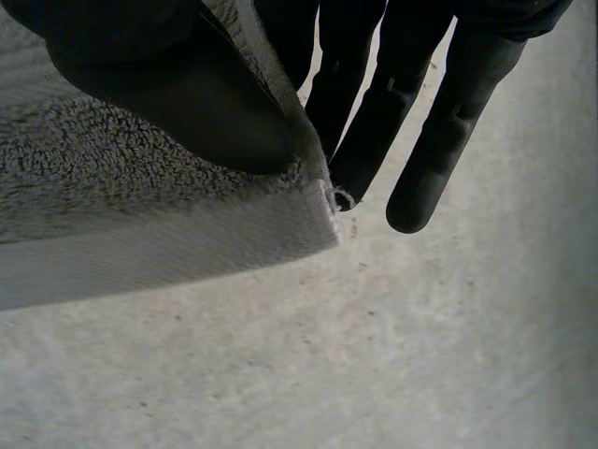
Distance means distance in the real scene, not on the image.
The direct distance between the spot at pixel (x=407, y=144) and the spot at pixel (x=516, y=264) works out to 19.4 inches.
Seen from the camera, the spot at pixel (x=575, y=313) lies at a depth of 44.3 inches.
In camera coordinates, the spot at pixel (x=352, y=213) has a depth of 27.2 inches.
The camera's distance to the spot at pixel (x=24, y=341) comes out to 17.9 inches.
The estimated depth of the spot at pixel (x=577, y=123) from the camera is 40.7 inches.
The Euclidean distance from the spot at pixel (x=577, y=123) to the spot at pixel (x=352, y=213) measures 32.3 inches.
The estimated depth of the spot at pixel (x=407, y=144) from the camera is 29.0 inches.
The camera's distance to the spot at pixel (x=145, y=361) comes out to 20.8 inches.
